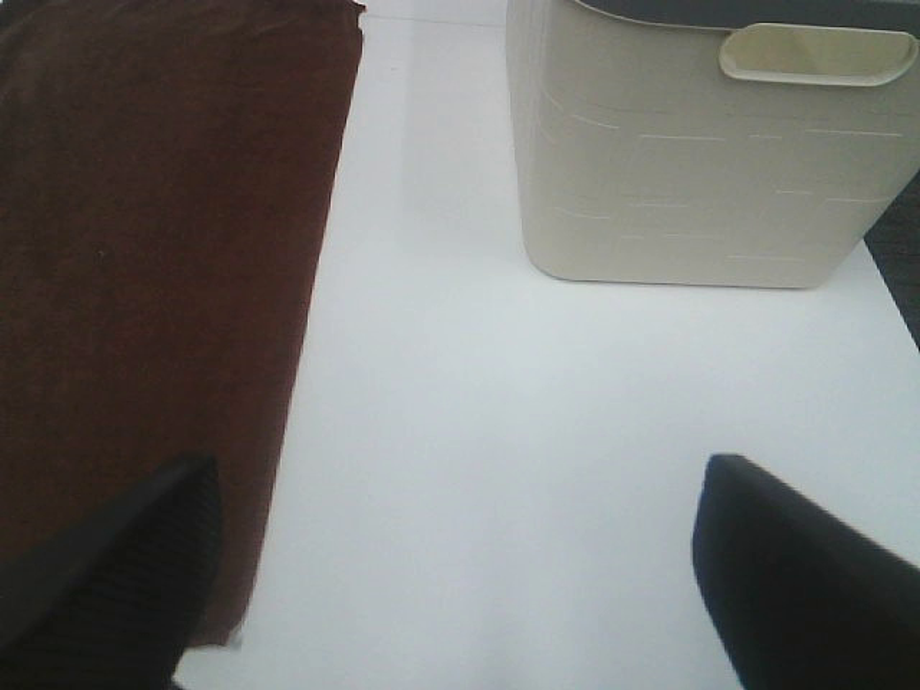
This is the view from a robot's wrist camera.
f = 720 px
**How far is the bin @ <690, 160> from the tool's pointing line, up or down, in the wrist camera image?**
You need 13 mm up.

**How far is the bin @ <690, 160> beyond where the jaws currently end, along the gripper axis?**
It's 293 mm.

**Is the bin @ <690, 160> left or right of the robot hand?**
The bin @ <690, 160>? right.

